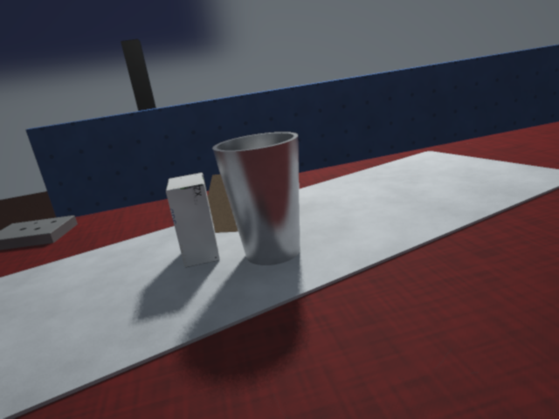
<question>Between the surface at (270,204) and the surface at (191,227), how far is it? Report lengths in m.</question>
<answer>0.072</answer>
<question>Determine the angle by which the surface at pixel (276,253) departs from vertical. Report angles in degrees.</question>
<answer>6</answer>
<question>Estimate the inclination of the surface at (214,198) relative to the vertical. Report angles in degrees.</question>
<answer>55</answer>
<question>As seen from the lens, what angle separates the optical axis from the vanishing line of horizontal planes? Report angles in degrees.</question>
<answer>20</answer>
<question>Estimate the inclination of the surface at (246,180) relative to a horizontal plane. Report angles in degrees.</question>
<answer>84</answer>
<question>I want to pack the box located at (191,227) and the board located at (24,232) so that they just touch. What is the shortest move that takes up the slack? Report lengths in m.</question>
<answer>0.178</answer>
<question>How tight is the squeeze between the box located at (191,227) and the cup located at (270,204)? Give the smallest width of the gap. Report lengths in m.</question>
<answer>0.015</answer>
